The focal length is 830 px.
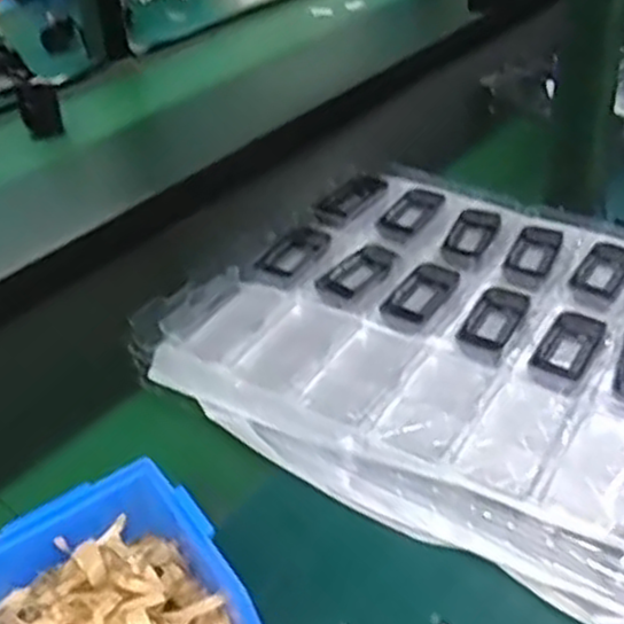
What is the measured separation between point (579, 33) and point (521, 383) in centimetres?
33.2

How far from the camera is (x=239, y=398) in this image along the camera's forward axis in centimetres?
58.3

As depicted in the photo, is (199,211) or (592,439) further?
(199,211)

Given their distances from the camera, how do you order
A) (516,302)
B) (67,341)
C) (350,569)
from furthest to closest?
1. (67,341)
2. (516,302)
3. (350,569)

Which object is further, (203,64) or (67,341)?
(203,64)

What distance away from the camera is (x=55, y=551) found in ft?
1.612

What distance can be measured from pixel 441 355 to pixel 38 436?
0.409m

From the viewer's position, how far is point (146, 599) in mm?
456

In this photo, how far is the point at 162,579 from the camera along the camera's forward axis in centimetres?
47.4

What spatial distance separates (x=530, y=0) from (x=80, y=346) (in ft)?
2.338

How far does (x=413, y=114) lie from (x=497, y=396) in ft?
1.586

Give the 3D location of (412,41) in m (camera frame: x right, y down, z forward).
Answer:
(0.173, -0.468, 1.400)

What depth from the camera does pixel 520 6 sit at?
1059mm

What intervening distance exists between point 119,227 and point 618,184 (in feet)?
1.613

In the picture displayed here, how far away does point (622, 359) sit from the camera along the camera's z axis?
22.34 inches

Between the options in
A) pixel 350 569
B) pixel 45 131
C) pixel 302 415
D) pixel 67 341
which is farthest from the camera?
pixel 45 131

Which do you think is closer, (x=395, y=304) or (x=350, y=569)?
(x=350, y=569)

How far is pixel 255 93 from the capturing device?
3.810 ft

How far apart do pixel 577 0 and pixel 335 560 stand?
48.0 cm

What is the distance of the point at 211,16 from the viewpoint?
1.301 metres

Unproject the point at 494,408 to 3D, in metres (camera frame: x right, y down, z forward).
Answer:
(0.122, 0.064, 0.553)

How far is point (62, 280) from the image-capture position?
0.809 metres

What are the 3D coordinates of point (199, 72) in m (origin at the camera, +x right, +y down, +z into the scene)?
(-0.155, -0.332, 1.148)
